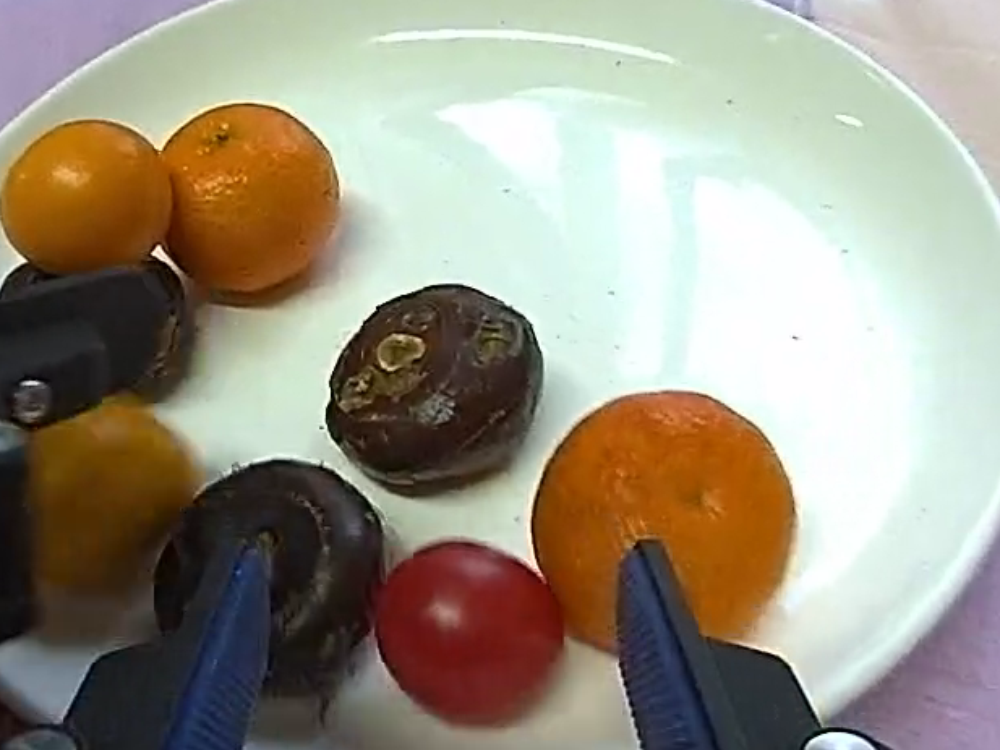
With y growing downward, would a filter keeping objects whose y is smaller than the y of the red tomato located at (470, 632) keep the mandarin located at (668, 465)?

Yes.

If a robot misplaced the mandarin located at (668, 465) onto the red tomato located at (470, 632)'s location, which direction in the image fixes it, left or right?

Right.

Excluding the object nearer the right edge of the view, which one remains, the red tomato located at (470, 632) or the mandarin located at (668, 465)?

The red tomato.

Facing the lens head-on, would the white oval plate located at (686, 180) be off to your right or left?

Left.

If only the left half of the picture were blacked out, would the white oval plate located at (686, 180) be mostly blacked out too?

No.

